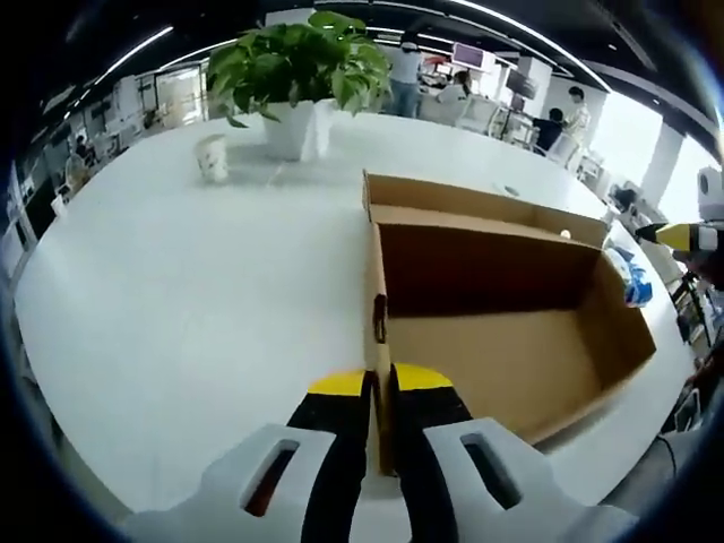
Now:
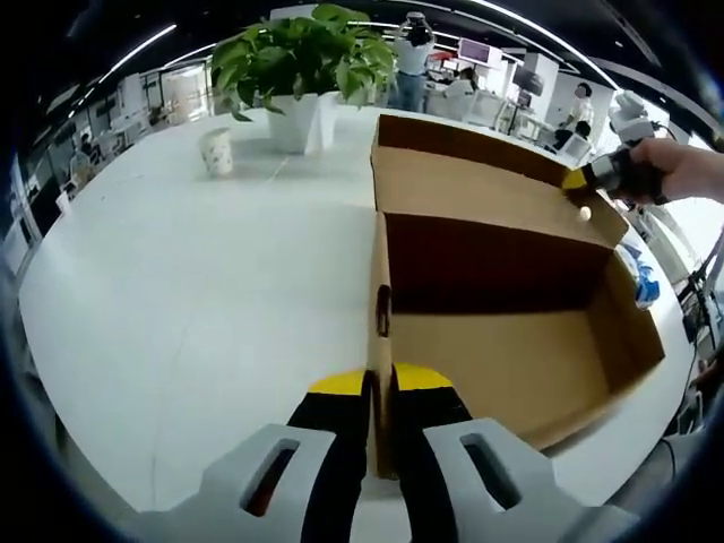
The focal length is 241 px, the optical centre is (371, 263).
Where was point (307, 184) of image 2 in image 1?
[302, 191]
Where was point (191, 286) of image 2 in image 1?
[190, 291]
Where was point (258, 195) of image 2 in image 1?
[254, 201]
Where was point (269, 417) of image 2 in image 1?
[269, 418]
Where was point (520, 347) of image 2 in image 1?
[514, 348]
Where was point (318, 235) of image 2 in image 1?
[314, 241]
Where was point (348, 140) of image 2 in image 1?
[343, 147]
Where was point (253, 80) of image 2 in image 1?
[249, 87]
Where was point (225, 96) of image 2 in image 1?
[221, 102]
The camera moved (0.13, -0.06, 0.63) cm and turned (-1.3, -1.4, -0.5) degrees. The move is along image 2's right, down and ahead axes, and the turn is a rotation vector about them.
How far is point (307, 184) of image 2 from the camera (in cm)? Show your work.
Match in image 1: (302, 191)
Lens distortion: small
Corrected for the turn = (302, 191) rotated by (1.3, 1.4, 0.5) degrees = (309, 185)
Parallax in x = 309 - 307 = 2 px, too small to triangulate
Depth ~ 34.8 cm
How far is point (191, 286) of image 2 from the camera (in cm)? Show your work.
Match in image 1: (190, 291)
Lens distortion: too large to triangulate
Depth ~ 20.4 cm
